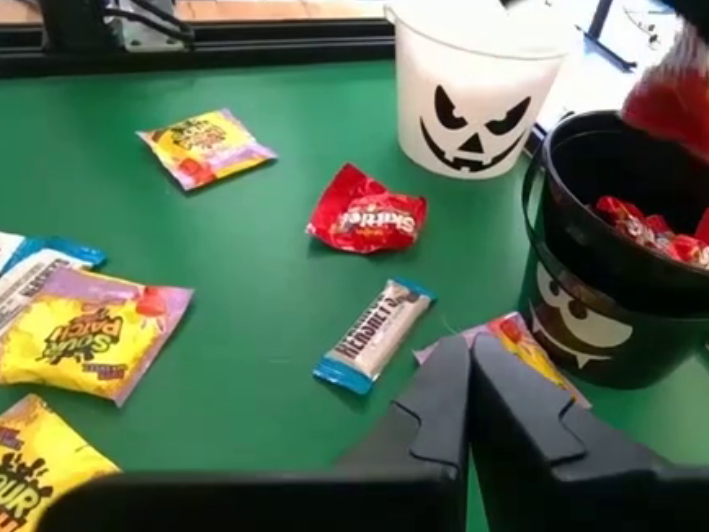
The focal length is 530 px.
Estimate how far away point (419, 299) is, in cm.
34.0
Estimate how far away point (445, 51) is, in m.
0.37
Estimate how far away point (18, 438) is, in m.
0.24
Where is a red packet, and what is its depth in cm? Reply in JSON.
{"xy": [368, 219], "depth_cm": 37.7}
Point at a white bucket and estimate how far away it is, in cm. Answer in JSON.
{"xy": [476, 72], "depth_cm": 37.7}
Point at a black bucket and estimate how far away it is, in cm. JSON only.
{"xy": [621, 341], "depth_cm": 28.4}
